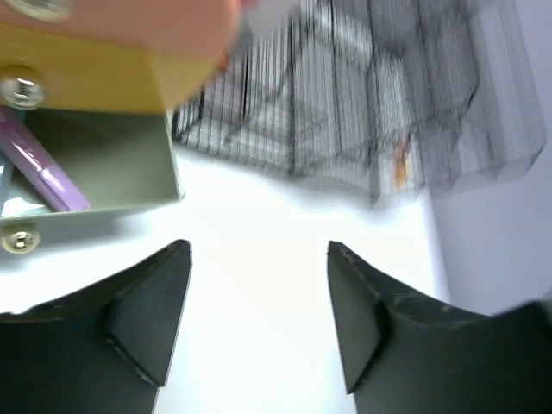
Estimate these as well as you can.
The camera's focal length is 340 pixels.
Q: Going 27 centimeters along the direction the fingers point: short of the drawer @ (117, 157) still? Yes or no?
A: no
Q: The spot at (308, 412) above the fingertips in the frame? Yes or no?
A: No.
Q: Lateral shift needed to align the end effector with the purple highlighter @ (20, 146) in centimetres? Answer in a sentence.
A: The lateral offset of the purple highlighter from the gripper fingertips is 17.7 centimeters to the left.
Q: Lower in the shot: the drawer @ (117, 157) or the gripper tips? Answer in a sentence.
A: In the shot, the gripper tips appear lower than the drawer @ (117, 157).
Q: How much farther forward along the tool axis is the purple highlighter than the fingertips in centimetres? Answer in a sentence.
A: The remaining forward travel before the fingers are even with the purple highlighter is 10.8 centimeters.
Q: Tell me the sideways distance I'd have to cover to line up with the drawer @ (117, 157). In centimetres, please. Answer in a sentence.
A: In the left-right direction, the drawer @ (117, 157) is displaced from the claw by 12.8 centimeters to the left.
